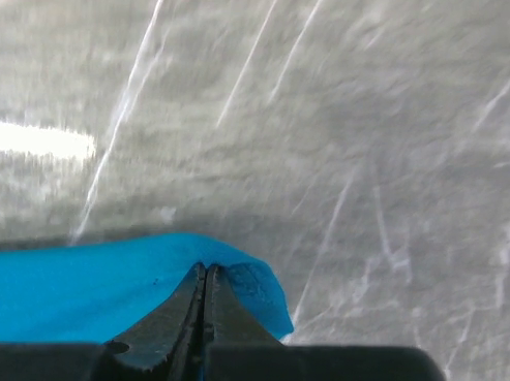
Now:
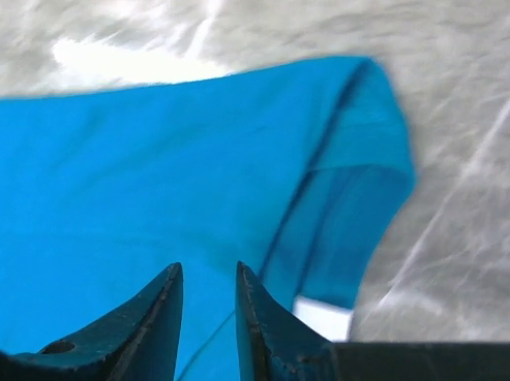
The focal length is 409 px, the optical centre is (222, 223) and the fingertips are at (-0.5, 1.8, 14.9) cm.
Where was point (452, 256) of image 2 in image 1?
[322, 313]
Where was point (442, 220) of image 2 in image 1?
[311, 288]
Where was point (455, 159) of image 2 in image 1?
[312, 243]
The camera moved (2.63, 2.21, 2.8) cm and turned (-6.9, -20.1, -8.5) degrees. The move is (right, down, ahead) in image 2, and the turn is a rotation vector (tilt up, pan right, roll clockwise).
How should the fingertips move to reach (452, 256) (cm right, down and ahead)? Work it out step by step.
In image 1: (322, 313)
Lens distortion: small
Corrected for the turn = (322, 313) rotated by (6.9, 20.1, 8.5) degrees = (477, 299)
Disparity in y = 299 - 256 = 43 px
Pixels from centre = 299 - 223 = 76 px
Depth = (focal length * move down - pixels from centre * move ahead) / disparity = (409 * 2.21 - 76 * 2.8) / 43 = (903.89 - 212.8) / 43 = 691.09 / 43 = 16.1 cm
Right of the camera = (x - centre x) * depth / focal length = (452 - 222) * 16.1 / 409 = 9.1 cm
Down from the camera = (y - centre y) * depth / focal length = (256 - 223) * 16.1 / 409 = 1.3 cm
From the fingertips = (right, down, depth) - fingertips = (9.1, 1.3, 16.1) - (-0.5, 1.8, 14.9) = (9.6, -0.5, 1.2) cm
Between the fingers? no
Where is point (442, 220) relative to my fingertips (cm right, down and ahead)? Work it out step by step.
In image 1: (311, 288)
Lens distortion: small
Corrected for the turn = (311, 288) rotated by (6.9, 20.1, 8.5) degrees = (469, 270)
Disparity in y = 270 - 220 = 50 px
Pixels from centre = 270 - 223 = 47 px
Depth = (focal length * move down - pixels from centre * move ahead) / disparity = (409 * 2.21 - 47 * 2.8) / 50 = (903.89 - 131.6) / 50 = 772.29 / 50 = 15.4 cm
Right of the camera = (x - centre x) * depth / focal length = (442 - 222) * 15.4 / 409 = 8.3 cm
Down from the camera = (y - centre y) * depth / focal length = (220 - 223) * 15.4 / 409 = -0.1 cm
From the fingertips = (right, down, depth) - fingertips = (8.3, -0.1, 15.4) - (-0.5, 1.8, 14.9) = (8.8, -1.9, 0.5) cm
Between the fingers? no
